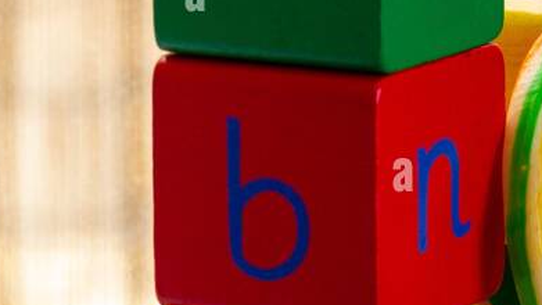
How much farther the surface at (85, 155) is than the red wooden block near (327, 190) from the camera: 14 cm.
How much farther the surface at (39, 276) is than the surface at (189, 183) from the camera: 13 cm.
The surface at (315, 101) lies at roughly 52 cm from the camera.
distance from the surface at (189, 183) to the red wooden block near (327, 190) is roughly 2 cm
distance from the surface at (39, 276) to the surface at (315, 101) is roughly 15 cm
